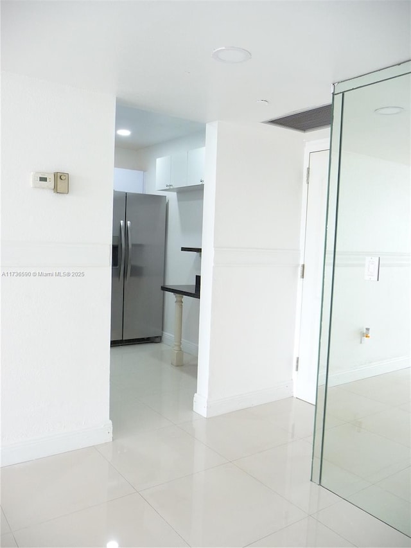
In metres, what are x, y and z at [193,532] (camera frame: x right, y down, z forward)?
(-0.05, 1.15, 2.08)

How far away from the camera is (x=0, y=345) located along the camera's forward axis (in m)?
2.52

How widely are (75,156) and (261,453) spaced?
6.86 feet

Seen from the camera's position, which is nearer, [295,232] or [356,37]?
[356,37]

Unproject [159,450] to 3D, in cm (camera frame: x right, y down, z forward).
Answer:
(-28, 108, 285)

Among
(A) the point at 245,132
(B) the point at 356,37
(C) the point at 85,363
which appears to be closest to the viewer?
(B) the point at 356,37

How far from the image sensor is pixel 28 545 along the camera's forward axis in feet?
6.38

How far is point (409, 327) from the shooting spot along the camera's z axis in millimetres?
2010

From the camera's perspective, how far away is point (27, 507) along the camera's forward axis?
220 centimetres

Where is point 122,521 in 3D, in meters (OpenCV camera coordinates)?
(-0.38, 1.13, 2.14)

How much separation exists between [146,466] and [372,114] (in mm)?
2198

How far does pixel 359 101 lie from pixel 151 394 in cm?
268

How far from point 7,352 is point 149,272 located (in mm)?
2952

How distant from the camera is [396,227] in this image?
2084mm

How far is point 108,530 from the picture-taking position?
2062 millimetres

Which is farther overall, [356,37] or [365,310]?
[365,310]

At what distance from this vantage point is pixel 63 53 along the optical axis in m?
2.14

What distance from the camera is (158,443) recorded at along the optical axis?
295 cm

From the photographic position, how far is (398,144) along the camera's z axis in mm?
2049

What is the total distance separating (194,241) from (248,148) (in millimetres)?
1777

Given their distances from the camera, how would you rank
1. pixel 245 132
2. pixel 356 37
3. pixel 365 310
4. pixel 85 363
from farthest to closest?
pixel 245 132 > pixel 85 363 > pixel 365 310 > pixel 356 37

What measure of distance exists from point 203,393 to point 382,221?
1890mm

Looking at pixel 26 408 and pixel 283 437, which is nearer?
pixel 26 408
